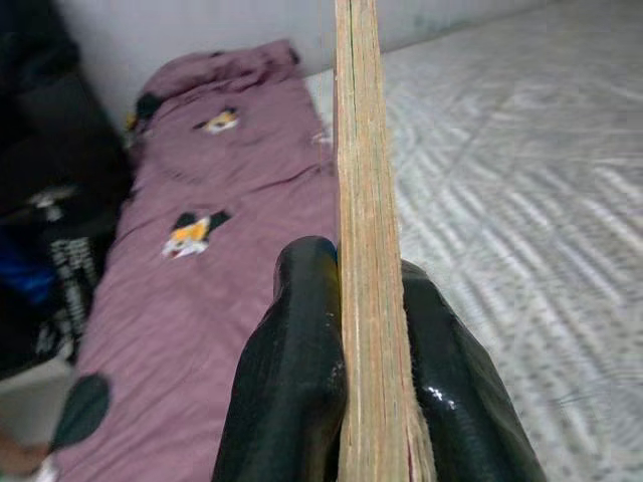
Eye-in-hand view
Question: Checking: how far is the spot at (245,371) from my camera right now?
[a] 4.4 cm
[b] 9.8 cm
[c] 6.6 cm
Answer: c

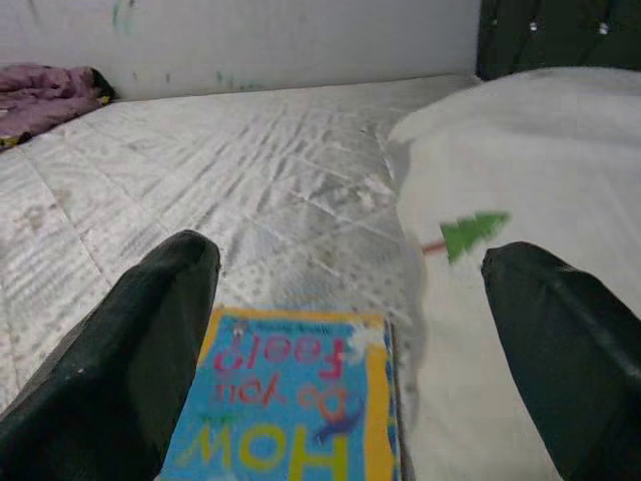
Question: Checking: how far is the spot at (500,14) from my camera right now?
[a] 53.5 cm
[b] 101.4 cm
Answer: b

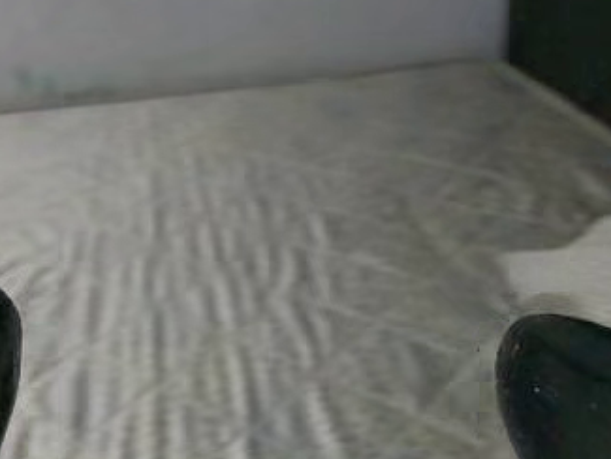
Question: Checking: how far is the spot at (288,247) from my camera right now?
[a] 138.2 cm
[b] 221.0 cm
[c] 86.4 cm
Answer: c

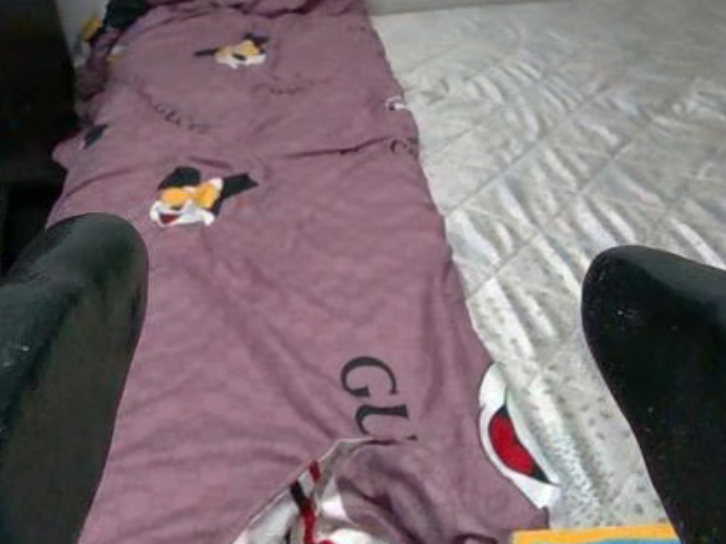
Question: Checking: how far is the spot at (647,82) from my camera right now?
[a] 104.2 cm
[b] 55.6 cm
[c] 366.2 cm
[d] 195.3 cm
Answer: a

